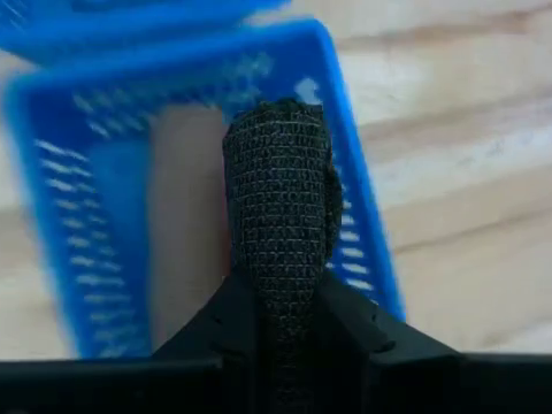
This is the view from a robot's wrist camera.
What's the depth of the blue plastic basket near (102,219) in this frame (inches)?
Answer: Around 7.0in.
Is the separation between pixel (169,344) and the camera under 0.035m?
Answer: No.
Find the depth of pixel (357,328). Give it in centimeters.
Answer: Its depth is about 6.8cm.
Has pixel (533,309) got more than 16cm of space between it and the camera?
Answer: Yes.
